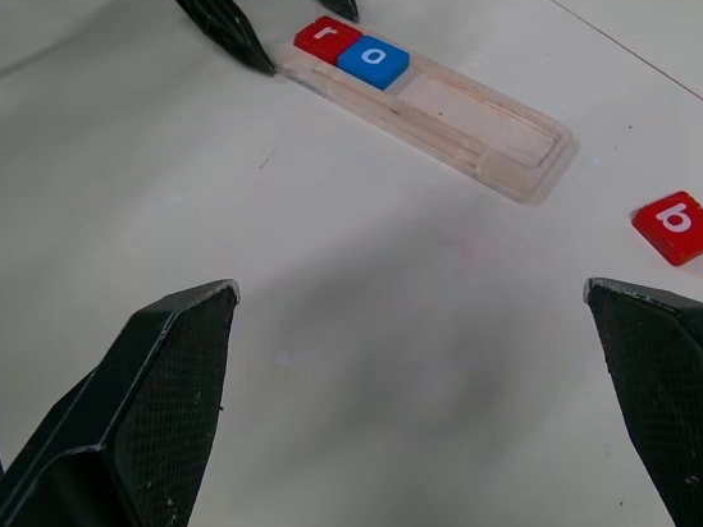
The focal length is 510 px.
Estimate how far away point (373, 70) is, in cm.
26.5
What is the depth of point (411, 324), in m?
0.203
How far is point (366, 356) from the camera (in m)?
0.196
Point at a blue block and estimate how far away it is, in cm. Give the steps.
Location: (378, 63)
Endpoints: (349, 48), (400, 74)
Apparent size = √((400 - 349)² + (74 - 48)²) = 57 px
Physical size ≈ 3.2 cm
Depth = focal length · physical size / apparent size = 510 · 3.2 / 57 = 28.6 cm
